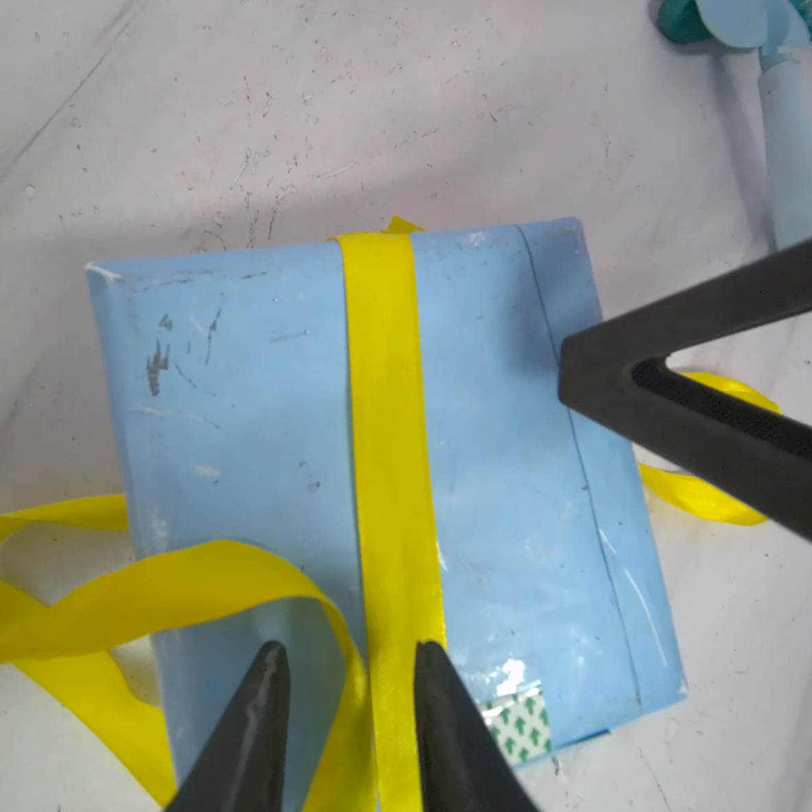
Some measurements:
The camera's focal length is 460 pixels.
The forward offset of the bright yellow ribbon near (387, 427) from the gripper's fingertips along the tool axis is 0.038 meters.
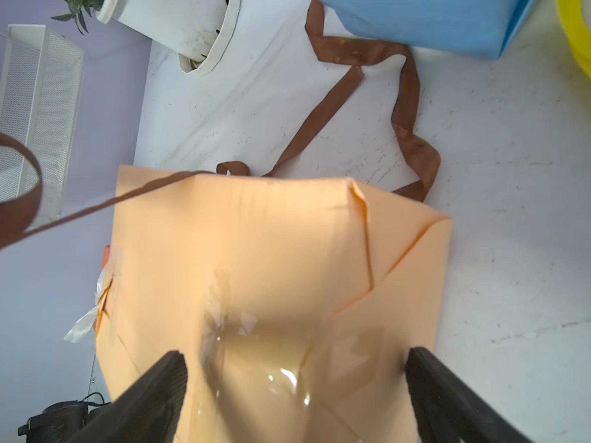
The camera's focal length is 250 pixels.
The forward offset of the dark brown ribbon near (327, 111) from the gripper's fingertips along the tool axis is 0.203 meters.
